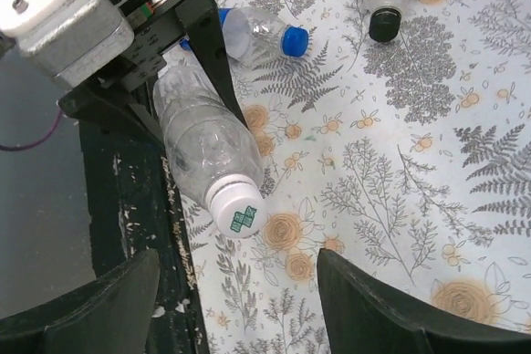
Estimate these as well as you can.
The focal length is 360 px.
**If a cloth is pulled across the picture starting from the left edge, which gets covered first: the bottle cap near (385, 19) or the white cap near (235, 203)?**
the white cap

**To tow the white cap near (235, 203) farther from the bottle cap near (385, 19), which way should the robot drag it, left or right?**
left

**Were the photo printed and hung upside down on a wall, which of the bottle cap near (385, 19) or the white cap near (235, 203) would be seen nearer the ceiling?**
the white cap

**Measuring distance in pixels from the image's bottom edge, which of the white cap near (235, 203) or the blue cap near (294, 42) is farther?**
the blue cap

